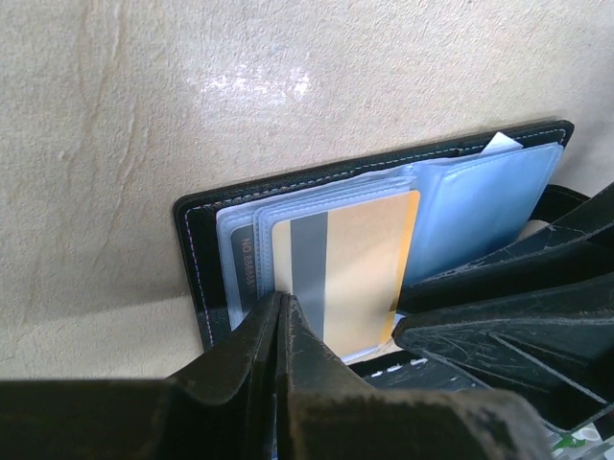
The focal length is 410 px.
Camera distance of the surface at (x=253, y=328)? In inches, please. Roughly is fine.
About 4 inches.
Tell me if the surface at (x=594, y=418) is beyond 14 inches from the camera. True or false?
False.
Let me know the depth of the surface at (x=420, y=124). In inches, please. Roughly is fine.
About 5 inches.
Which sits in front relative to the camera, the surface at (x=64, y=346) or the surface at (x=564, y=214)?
The surface at (x=64, y=346).
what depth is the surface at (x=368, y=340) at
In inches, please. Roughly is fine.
About 7 inches.
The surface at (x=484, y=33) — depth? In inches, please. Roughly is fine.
About 5 inches.
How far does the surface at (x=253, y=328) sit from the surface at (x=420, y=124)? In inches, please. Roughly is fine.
About 3 inches.
